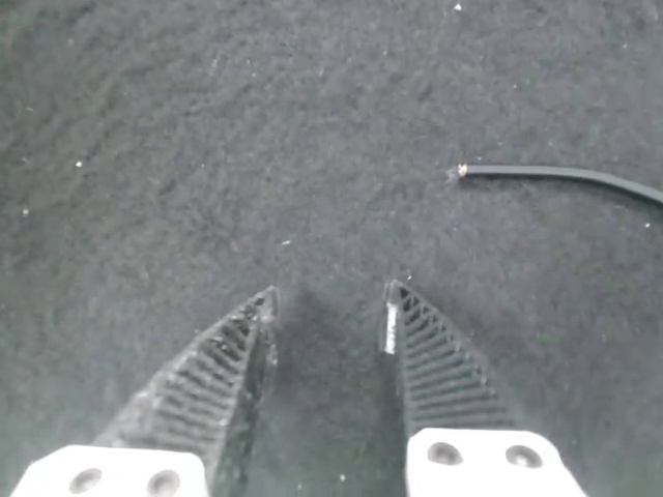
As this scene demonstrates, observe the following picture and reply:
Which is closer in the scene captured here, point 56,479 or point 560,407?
point 56,479

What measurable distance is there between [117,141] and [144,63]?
23 millimetres

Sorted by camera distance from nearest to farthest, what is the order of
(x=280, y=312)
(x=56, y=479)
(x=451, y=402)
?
(x=56, y=479), (x=451, y=402), (x=280, y=312)

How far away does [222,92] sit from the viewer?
0.432ft

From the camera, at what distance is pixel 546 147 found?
0.138 m

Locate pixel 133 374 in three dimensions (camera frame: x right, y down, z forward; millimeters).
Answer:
(-52, 36, 128)

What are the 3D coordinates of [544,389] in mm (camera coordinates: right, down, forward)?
(63, 43, 135)

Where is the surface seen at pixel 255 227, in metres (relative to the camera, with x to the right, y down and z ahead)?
(-0.020, -0.004, 0.131)

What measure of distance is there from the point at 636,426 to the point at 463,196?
0.084 metres

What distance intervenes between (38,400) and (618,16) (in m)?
0.198

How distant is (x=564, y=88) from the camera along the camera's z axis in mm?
138

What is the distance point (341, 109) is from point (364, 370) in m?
0.074

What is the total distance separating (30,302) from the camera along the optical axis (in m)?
0.127

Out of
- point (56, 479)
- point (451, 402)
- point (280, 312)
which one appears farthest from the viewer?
point (280, 312)

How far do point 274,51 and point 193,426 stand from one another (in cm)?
10.0

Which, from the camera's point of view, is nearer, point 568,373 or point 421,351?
point 421,351

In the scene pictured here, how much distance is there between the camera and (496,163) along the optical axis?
0.448 feet

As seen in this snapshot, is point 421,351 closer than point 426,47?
Yes

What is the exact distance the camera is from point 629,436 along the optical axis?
13.6cm

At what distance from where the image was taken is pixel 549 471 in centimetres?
7.4

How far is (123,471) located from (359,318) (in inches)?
2.94

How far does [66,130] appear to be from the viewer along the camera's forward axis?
0.129m

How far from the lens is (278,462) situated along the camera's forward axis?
5.13 inches
